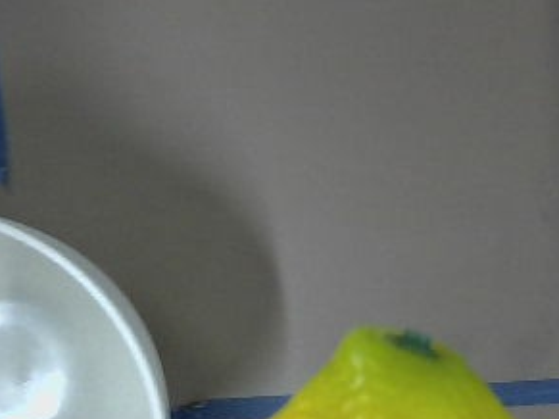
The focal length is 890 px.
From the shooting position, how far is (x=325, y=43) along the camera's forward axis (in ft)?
1.09

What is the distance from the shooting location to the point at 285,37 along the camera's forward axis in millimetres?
335

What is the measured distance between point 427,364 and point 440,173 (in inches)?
7.74

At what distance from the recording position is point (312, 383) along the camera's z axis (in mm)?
150

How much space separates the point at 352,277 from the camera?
34.2 centimetres

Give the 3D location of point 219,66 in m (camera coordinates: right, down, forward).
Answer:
(-0.022, -0.053, 0.339)

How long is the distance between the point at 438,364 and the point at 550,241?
20.1cm

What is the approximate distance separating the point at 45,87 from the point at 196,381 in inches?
5.03

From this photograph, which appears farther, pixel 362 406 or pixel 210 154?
pixel 210 154

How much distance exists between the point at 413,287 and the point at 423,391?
0.666 feet

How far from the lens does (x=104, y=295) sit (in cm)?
28.5

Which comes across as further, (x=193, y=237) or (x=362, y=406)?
(x=193, y=237)

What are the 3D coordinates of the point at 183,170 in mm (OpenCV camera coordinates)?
(-37, -15, 345)

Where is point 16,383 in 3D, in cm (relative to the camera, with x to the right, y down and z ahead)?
(-10.6, 7.0, 35.8)

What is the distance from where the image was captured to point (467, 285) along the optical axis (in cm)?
33.7

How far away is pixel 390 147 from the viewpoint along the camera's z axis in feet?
1.10

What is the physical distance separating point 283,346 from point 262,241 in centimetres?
4.3

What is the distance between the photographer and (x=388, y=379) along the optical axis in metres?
0.14

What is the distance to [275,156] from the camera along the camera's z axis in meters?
0.34

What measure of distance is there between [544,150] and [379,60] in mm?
69

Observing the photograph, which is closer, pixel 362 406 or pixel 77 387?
pixel 362 406
